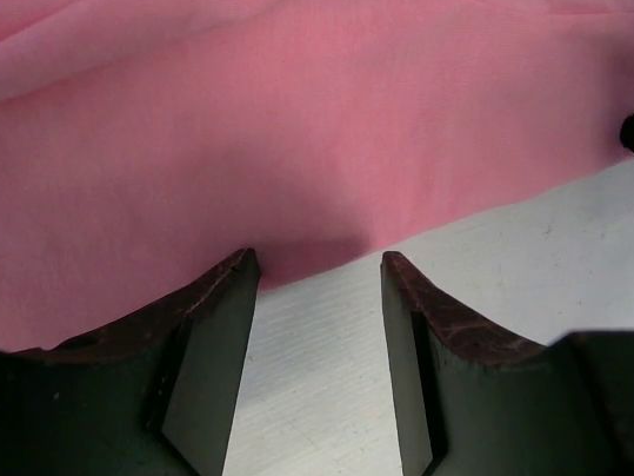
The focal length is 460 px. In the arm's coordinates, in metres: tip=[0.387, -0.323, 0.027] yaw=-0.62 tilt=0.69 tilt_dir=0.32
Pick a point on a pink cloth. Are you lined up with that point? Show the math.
Pink cloth: pixel (313, 92)
Going straight down, the gripper lands at: (303, 248)
Offset right in the image ≈ 0.004 m
Offset up in the image ≈ 0.052 m
Image right, in the arm's axes = (cos(yaw), sin(yaw)) = (cos(-0.62), sin(-0.62)) = (0.814, -0.581)
Image up, in the arm's axes = (-sin(yaw), cos(yaw)) = (0.581, 0.814)
Move = offset right · image right + offset up · image up = 0.004 · (0.814, -0.581) + 0.052 · (0.581, 0.814) = (0.033, 0.040) m
New position = tip + move = (0.387, -0.323) + (0.033, 0.040) = (0.420, -0.283) m
Distance to move = √(0.033² + 0.040²) = 0.052 m
Lined up (within 0.02 m)? 0.052 ≥ 0.02, so no
